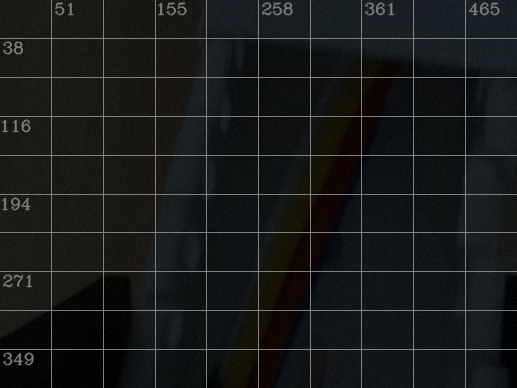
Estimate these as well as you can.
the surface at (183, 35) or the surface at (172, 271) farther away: surface at (183, 35)
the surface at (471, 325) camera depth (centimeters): 9.4
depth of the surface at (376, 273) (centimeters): 13.3
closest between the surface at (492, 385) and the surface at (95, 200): surface at (492, 385)
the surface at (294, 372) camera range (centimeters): 12.8
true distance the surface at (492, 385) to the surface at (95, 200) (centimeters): 8.9
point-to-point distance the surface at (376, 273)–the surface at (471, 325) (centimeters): 3.9
